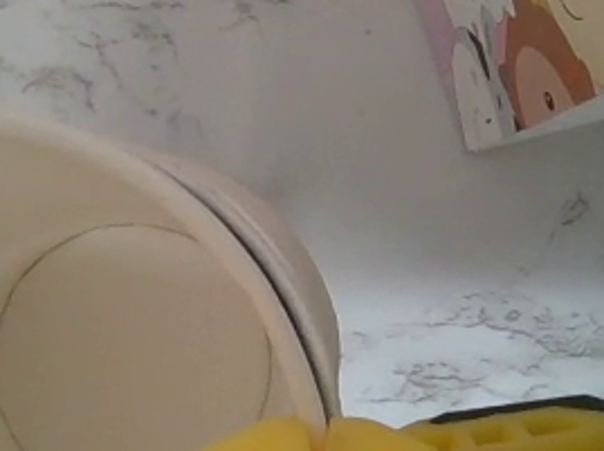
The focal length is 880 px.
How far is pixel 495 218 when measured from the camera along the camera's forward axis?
0.318 m

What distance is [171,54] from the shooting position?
1.025 feet

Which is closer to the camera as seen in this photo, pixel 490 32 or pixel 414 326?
pixel 490 32

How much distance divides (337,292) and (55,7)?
143 mm

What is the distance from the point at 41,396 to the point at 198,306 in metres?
0.035

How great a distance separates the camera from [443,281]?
316 millimetres

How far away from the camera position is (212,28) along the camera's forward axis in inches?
12.35

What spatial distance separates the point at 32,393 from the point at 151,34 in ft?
0.571

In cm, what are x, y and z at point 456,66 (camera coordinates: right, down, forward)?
(5.3, -5.5, 30.0)

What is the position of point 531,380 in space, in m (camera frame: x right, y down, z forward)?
(0.082, 0.055, 0.316)

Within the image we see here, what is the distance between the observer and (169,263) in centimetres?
16.9

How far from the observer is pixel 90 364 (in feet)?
0.560

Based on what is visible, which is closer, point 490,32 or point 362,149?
point 490,32

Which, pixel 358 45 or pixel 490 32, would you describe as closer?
pixel 490 32

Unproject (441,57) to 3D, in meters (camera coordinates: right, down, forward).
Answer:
(0.050, -0.060, 0.312)

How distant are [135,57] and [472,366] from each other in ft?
0.535

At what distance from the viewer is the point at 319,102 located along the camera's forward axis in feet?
1.034

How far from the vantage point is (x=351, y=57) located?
0.317m

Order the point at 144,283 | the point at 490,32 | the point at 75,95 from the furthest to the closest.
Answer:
the point at 75,95 > the point at 490,32 > the point at 144,283

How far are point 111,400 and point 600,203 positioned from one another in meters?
0.213

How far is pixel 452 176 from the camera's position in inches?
12.49

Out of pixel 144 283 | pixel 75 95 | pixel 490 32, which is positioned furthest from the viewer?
pixel 75 95

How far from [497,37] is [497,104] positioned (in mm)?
28
